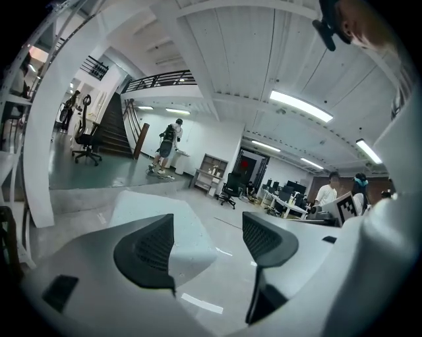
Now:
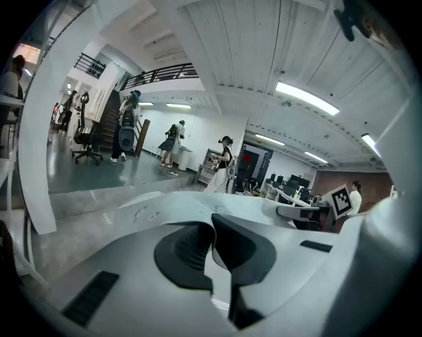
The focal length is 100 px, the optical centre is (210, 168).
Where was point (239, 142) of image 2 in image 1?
[235, 148]
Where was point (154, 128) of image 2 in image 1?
[153, 131]
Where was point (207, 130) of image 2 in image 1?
[205, 136]
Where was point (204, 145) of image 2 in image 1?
[201, 150]
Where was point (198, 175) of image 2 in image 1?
[194, 179]
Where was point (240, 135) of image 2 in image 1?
[237, 141]
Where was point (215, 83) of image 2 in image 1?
[212, 91]
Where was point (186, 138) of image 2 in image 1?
[183, 141]
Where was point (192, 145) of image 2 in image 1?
[189, 149]
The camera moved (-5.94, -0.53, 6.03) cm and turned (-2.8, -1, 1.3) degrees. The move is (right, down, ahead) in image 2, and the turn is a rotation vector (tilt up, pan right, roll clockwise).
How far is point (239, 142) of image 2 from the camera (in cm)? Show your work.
Match in image 1: (235, 148)
Lens distortion: small
Without the rotation = (235, 148) rotated by (2.8, 1, -1.3) degrees = (237, 142)
Shift in x = 237 − 239 = -2 px, too small to triangulate
Depth by eye ≈ 333.0 cm
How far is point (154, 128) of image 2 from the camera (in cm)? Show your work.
Match in image 1: (153, 131)
Lens distortion: too large to triangulate
Depth by eye ≈ 425.6 cm
